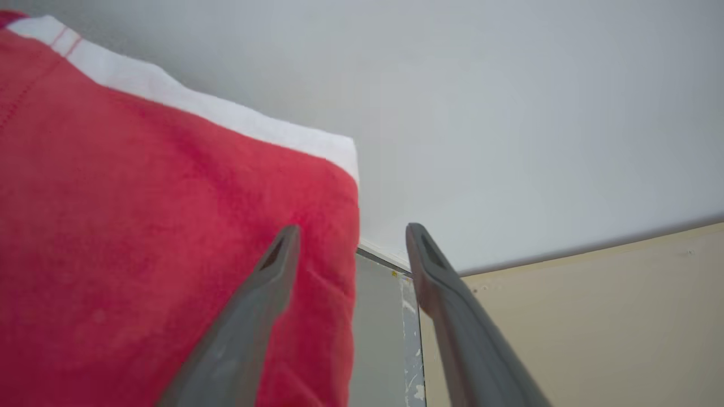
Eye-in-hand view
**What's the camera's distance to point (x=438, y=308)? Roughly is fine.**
Approximately 0.08 metres.

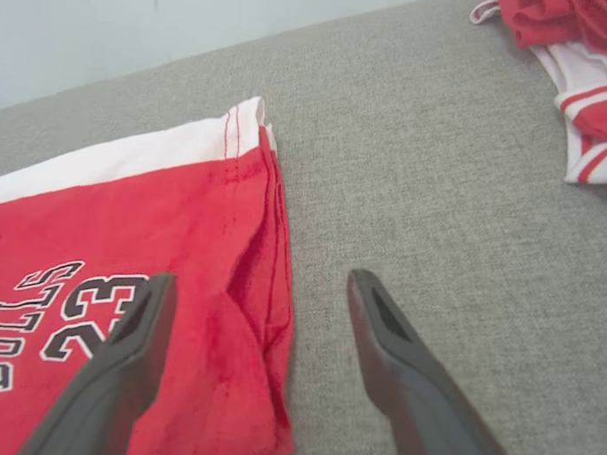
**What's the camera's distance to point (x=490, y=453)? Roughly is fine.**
Approximately 0.06 metres.

